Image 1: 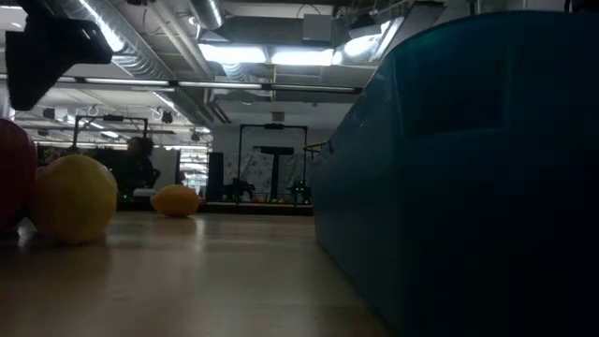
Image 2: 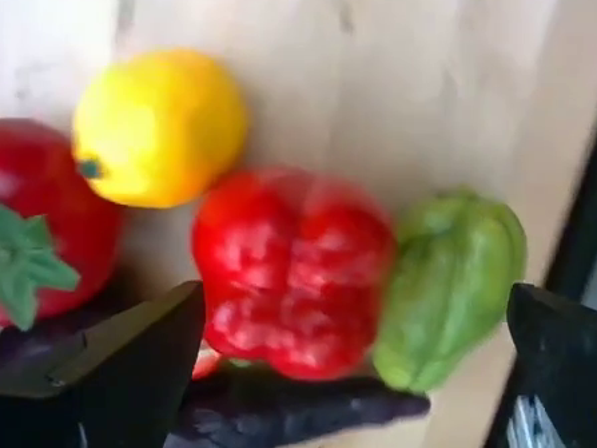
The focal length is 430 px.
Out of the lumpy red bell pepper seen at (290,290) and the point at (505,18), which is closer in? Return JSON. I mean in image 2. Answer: {"answer": "lumpy red bell pepper seen at (290,290)"}
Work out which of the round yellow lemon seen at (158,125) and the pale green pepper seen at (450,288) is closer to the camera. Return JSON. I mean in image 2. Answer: {"answer": "round yellow lemon"}
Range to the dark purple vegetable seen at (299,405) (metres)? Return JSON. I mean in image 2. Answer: {"answer_m": 0.211}
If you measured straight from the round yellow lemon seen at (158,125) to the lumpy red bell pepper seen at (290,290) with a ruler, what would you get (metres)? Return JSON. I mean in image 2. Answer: {"answer_m": 0.069}
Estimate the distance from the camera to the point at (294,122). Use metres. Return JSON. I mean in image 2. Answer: {"answer_m": 0.198}
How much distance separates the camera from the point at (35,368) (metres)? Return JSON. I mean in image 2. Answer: {"answer_m": 0.061}
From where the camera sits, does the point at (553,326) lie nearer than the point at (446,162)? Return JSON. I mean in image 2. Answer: {"answer": true}
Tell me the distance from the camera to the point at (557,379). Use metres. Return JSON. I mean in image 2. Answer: {"answer_m": 0.085}
